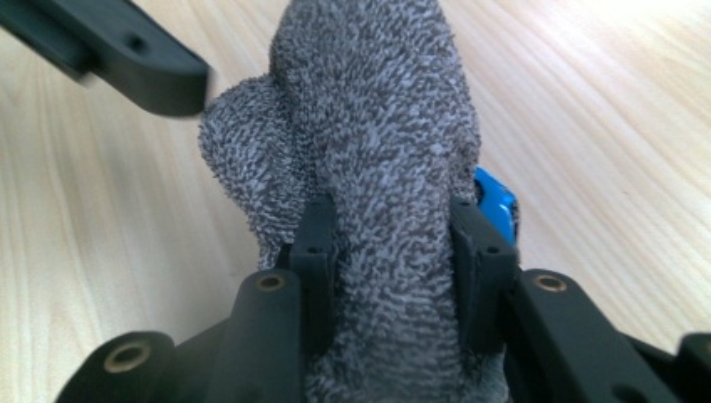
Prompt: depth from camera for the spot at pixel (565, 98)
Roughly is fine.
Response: 21 cm

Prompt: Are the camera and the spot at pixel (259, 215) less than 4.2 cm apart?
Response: no

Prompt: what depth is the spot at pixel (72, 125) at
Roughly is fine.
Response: 22 cm

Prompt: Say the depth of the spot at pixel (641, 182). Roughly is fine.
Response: 18 cm

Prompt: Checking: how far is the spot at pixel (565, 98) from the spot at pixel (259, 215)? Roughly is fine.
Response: 19 cm

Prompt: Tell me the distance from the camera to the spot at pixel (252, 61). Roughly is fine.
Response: 23 cm

